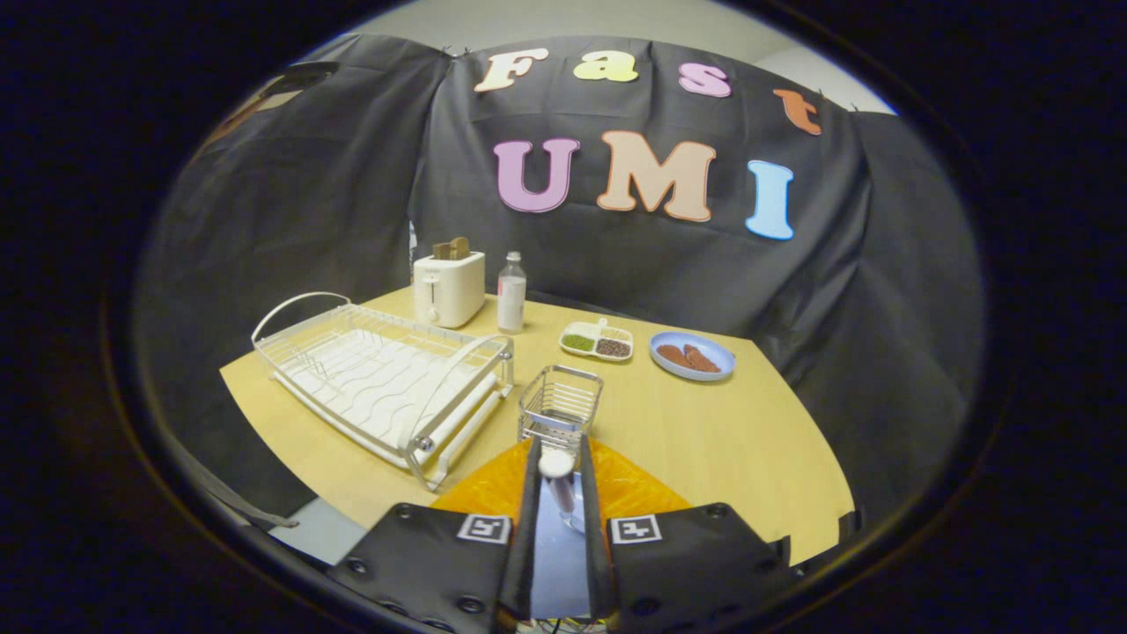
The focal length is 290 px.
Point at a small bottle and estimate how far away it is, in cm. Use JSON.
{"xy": [511, 280], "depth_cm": 60.5}
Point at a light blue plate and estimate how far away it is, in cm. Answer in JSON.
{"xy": [671, 337], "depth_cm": 67.3}
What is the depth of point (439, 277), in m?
0.58
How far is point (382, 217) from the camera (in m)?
0.82
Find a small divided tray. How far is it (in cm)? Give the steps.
Pixel: (612, 342)
Endpoints: (562, 331), (633, 344)
Size in the image = sqrt((633 - 562)^2 + (344 - 331)^2) = 72 px
True size: about 16.4 cm
Depth = focal length * true size / size in the image = 290 * 16.4 / 72 = 66.1 cm
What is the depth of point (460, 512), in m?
0.07
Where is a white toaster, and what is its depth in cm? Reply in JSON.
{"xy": [447, 278], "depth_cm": 58.4}
